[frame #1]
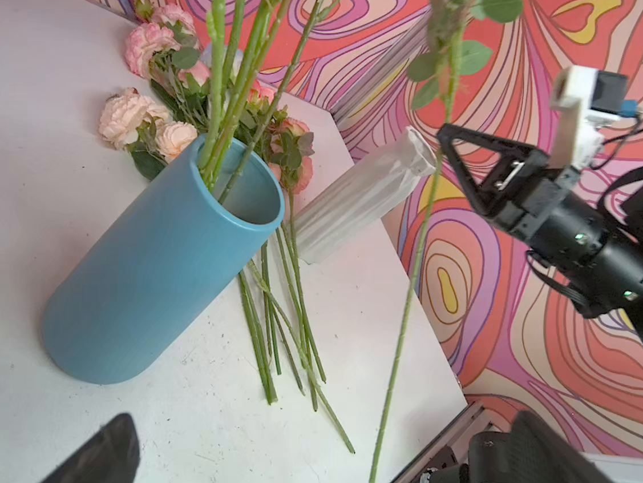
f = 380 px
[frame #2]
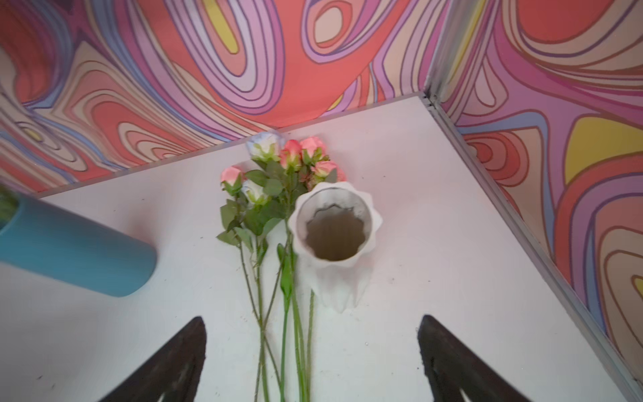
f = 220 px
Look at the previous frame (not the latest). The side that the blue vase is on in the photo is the left.
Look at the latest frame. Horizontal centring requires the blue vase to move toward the right.
